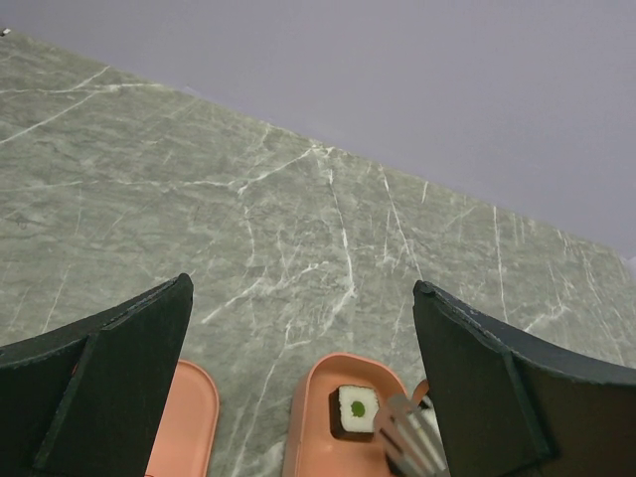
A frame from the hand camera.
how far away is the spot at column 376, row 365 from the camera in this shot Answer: 366 mm
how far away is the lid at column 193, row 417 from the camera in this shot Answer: 310 mm
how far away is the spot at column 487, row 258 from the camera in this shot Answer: 605 mm
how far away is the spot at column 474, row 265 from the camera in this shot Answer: 582 mm
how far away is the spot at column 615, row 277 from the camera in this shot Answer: 739 mm
